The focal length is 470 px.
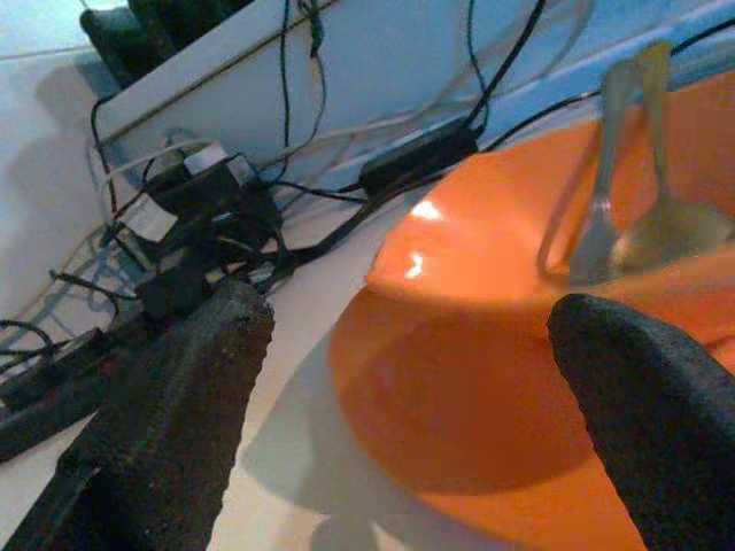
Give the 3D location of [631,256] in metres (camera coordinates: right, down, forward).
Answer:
(0.112, -0.009, 0.201)

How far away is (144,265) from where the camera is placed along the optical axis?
1.995 ft

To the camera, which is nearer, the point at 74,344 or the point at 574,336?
the point at 574,336

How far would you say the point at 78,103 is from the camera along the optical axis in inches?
24.85

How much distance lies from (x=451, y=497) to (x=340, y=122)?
0.482m

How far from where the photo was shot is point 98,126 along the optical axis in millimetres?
621

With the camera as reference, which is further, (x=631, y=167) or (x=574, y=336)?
(x=631, y=167)

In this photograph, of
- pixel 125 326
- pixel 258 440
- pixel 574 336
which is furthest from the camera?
pixel 125 326

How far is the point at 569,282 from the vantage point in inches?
8.51

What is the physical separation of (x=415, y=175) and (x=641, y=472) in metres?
0.429

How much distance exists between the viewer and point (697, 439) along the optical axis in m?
0.060

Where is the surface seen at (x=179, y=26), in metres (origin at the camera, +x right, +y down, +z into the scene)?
(-0.249, -0.323, 0.591)

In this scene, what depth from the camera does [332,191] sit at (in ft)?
1.819

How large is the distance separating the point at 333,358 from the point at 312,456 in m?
0.051

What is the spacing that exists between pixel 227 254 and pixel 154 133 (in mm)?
243

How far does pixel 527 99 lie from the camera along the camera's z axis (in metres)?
0.488

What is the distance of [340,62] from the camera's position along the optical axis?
51.2 cm

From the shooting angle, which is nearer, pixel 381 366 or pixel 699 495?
pixel 699 495

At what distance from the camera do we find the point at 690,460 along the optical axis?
0.201 feet

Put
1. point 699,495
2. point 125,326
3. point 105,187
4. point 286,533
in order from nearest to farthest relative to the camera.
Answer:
point 699,495
point 286,533
point 125,326
point 105,187

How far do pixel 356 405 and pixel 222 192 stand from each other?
1.302ft

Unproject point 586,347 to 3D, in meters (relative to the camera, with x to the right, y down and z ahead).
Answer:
(0.041, 0.013, 0.088)

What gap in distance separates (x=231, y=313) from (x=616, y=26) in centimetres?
51.2
